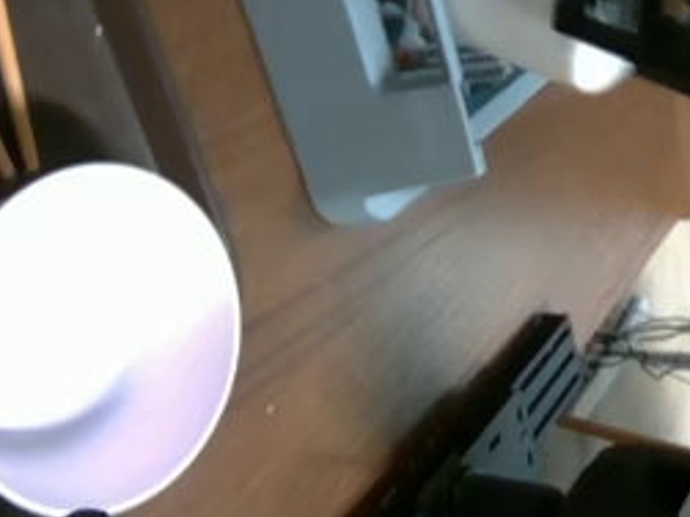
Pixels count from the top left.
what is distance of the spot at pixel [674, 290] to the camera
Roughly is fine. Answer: 294 cm
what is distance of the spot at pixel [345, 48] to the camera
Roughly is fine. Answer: 41 cm
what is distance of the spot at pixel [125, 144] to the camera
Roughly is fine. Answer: 37 cm
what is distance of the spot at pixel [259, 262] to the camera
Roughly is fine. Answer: 44 cm
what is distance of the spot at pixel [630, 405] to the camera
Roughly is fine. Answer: 266 cm
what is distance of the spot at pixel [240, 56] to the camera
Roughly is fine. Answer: 43 cm
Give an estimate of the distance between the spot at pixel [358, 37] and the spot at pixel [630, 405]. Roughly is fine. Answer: 248 cm
